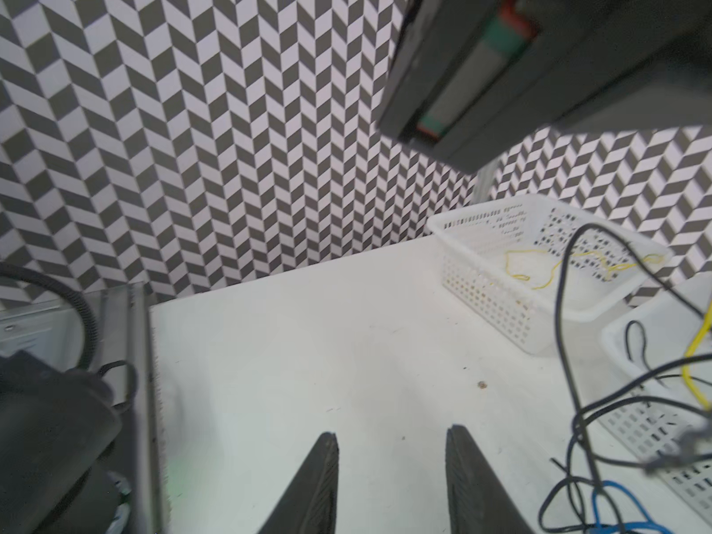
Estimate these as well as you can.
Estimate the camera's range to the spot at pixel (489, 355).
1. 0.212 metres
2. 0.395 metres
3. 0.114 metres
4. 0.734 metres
2.
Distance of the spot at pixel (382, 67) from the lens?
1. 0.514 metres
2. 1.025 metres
1.
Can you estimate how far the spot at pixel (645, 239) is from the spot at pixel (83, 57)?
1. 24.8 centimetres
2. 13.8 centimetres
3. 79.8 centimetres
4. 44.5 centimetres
3.
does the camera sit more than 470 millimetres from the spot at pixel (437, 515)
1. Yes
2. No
2.
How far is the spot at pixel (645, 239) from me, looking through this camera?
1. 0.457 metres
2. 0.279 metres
1.
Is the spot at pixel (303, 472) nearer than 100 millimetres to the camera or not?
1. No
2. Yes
2.
